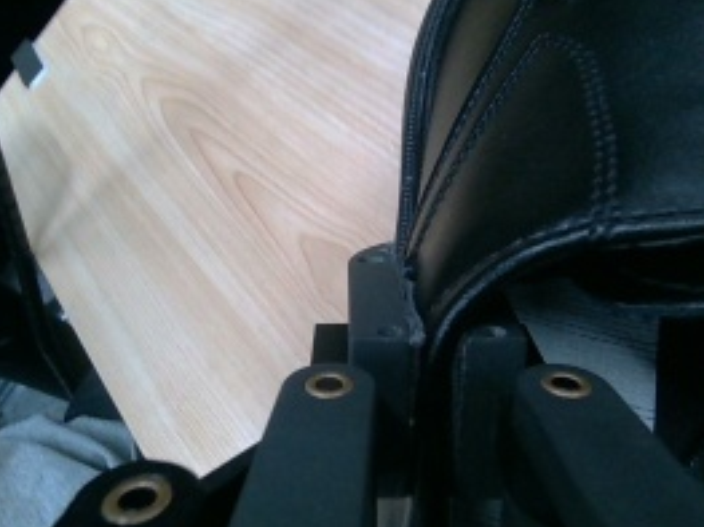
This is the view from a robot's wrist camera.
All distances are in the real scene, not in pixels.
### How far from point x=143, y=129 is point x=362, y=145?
Estimated: 15.6 centimetres.

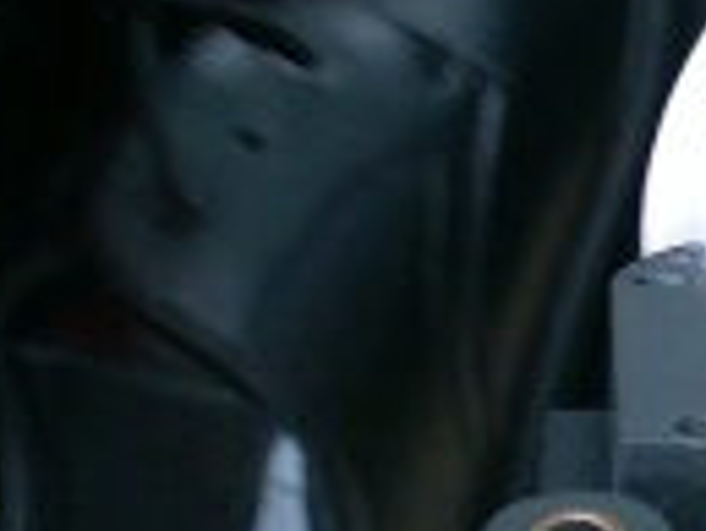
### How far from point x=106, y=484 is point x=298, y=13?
Estimated: 9.1 centimetres.

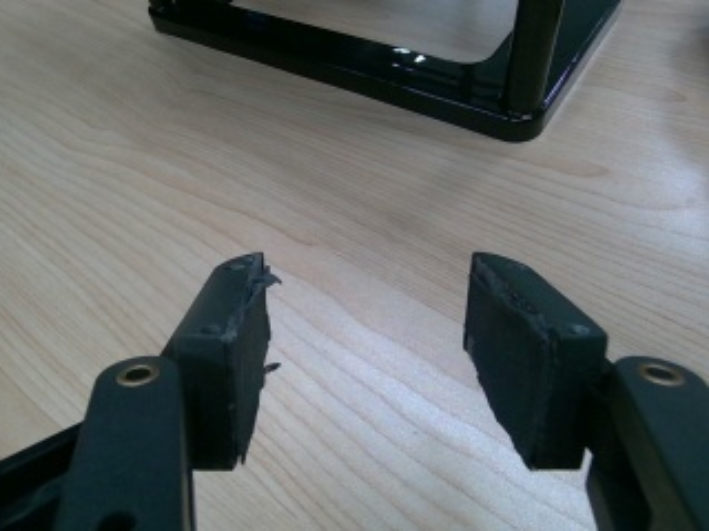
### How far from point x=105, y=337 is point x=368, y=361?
Estimated: 11.1 centimetres.

